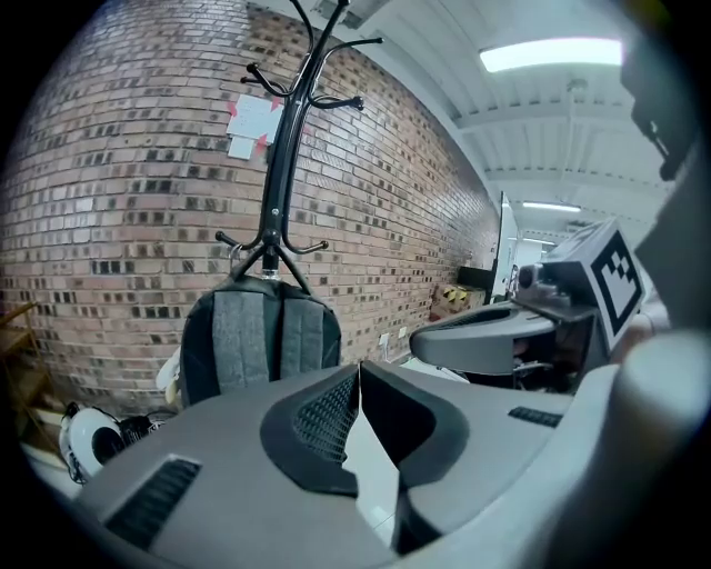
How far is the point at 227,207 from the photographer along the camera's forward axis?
0.517 m

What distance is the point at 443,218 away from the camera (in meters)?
1.470

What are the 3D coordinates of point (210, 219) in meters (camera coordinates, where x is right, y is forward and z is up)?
(-0.552, 0.489, 0.244)

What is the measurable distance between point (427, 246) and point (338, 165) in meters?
0.982

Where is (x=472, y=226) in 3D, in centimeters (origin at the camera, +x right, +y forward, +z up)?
(163.3, 202.9, 82.0)

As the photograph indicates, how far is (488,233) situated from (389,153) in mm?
2905

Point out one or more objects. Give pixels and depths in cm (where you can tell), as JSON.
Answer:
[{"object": "backpack", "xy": [261, 339], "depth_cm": 20.6}, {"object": "coat rack", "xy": [282, 133]}]

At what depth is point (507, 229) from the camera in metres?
1.170

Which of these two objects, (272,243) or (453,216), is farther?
(453,216)

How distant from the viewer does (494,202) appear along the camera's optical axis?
276.3cm

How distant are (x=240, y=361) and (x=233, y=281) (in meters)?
0.109

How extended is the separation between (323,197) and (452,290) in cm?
140.3

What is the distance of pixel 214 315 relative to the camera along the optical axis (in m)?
0.172

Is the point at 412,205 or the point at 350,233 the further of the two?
the point at 412,205

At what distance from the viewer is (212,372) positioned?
0.525 feet

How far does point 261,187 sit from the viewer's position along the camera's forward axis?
22.60 inches

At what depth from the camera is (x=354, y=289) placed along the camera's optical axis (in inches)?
39.01

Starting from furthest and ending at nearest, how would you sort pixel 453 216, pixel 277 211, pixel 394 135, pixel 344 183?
pixel 453 216, pixel 394 135, pixel 344 183, pixel 277 211
